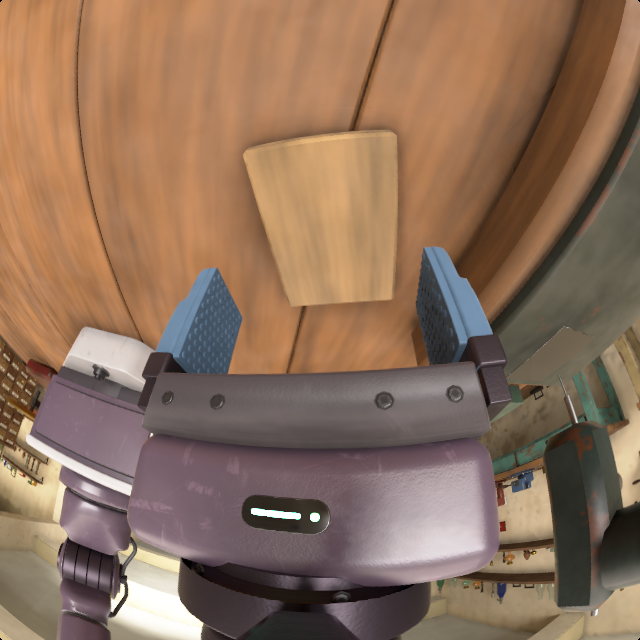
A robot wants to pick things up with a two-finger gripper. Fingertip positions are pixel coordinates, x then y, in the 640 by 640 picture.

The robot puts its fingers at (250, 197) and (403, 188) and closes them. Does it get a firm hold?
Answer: Yes

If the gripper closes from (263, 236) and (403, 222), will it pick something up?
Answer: Yes

